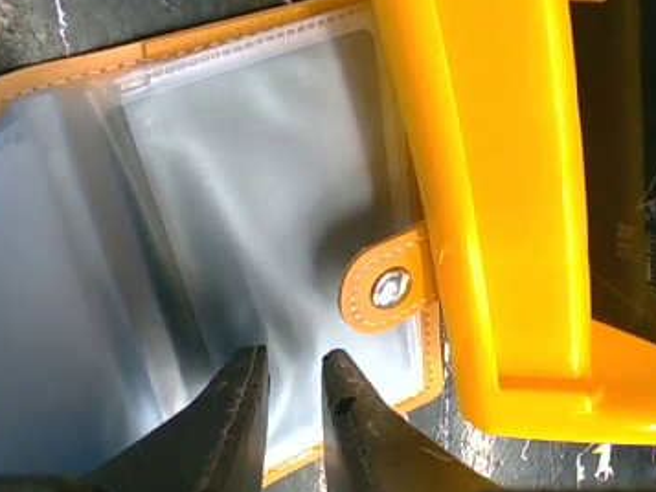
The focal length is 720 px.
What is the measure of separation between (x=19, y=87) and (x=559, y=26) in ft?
0.27

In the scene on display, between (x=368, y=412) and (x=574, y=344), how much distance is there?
0.177ft

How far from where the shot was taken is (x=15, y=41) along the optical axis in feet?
0.36

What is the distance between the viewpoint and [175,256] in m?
0.13

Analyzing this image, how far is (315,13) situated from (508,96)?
42 millimetres

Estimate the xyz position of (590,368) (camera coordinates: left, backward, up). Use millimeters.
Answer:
(-53, -146, -25)

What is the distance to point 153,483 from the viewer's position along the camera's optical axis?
0.08m

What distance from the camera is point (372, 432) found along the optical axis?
9.6cm

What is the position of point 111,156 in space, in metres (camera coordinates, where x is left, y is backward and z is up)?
(0.036, -0.116, 0.015)

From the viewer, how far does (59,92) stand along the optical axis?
0.11 metres

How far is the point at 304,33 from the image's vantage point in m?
0.13

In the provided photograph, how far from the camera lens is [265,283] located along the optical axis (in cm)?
14.4

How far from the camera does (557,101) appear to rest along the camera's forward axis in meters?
0.11

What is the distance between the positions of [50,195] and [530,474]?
0.19m

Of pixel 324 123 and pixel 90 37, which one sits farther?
pixel 324 123

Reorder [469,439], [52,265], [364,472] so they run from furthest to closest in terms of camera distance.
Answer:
[469,439] → [52,265] → [364,472]

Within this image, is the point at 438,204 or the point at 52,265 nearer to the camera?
the point at 52,265

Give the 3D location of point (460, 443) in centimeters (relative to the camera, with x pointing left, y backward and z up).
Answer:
(-3.9, -21.1, -5.8)

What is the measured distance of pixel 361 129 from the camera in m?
0.15

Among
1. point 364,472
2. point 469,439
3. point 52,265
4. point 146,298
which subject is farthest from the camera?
point 469,439

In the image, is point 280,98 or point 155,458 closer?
point 155,458
